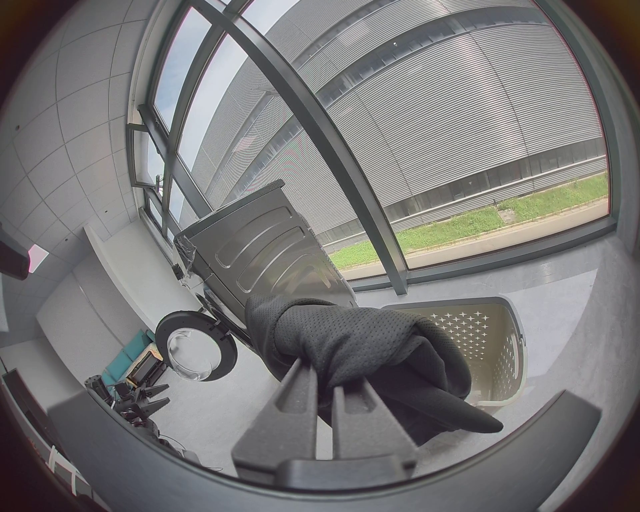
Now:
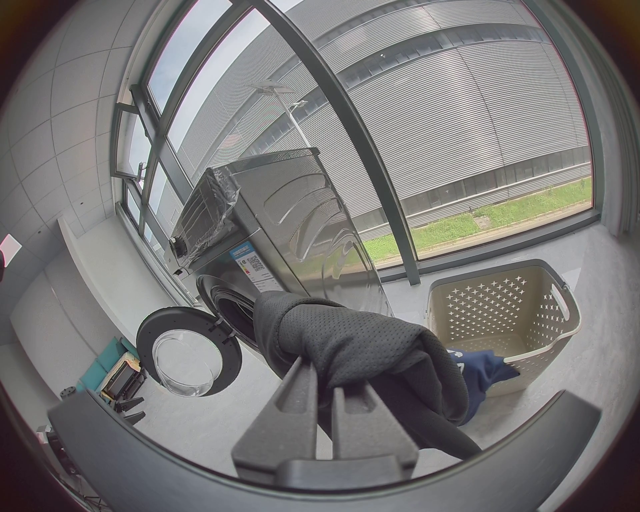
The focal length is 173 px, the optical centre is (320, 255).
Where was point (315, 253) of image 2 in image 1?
[263, 284]
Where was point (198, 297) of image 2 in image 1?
[201, 304]
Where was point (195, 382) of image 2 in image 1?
[199, 370]
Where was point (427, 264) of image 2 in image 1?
[418, 274]
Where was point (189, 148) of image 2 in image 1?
[197, 163]
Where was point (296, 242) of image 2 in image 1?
[245, 277]
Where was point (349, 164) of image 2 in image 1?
[331, 179]
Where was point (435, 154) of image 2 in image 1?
[418, 163]
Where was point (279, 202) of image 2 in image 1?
[230, 249]
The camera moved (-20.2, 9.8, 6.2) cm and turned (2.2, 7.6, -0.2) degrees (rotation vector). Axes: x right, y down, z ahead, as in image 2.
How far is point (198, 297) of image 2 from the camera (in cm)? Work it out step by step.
In image 1: (201, 304)
Lens distortion: too large to triangulate
Depth ≈ 57.3 cm
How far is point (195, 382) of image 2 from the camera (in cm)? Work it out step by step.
In image 1: (199, 370)
Lens distortion: too large to triangulate
Depth ≈ 52.4 cm
